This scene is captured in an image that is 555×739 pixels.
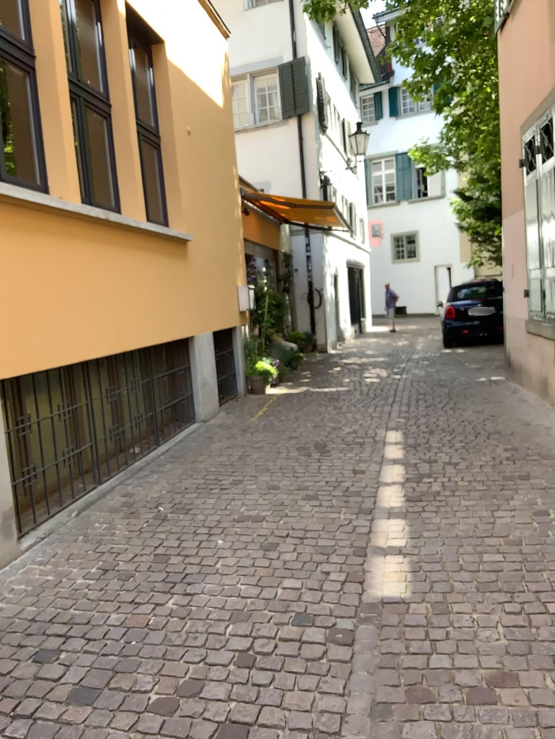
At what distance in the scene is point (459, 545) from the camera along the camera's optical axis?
329 centimetres

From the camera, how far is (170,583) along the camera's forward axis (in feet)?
10.1

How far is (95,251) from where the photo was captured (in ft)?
15.2

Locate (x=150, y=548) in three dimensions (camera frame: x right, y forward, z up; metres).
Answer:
(-0.73, 3.52, -1.03)

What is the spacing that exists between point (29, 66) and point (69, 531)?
10.2ft

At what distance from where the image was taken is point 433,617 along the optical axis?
8.62 ft

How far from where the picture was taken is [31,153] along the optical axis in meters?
4.15

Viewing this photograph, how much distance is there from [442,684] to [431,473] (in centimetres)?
244

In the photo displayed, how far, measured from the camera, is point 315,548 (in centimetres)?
342

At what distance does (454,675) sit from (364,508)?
1766 millimetres

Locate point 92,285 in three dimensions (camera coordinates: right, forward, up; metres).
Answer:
(-1.36, 4.54, 0.60)

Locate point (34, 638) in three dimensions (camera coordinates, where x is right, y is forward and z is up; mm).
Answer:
(-1049, 2666, -1166)

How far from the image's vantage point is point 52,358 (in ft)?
12.9

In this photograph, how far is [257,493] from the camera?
14.4ft

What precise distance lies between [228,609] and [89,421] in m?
2.37

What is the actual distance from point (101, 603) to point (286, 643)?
3.14 ft

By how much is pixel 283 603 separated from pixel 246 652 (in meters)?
0.40

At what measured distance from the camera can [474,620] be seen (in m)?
2.57
